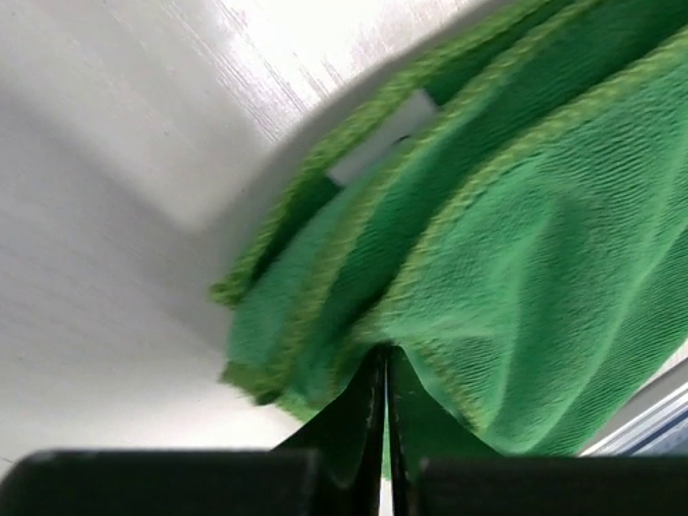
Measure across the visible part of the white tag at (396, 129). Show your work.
Actual size ≈ 2.7 cm
Edges: (336, 183), (431, 98)
Apparent size = sqrt((431 - 336)^2 + (183 - 98)^2) = 127 px
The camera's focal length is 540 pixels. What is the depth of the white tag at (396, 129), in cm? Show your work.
Distance from the camera = focal length * actual size / apparent size = 540 * 2.7 / 127 = 11.5 cm
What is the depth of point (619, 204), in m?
0.137
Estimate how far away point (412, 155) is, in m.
0.114
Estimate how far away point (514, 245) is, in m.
0.140
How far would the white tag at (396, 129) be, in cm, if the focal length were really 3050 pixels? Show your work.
Distance from the camera = focal length * actual size / apparent size = 3050 * 2.7 / 127 = 64.8 cm
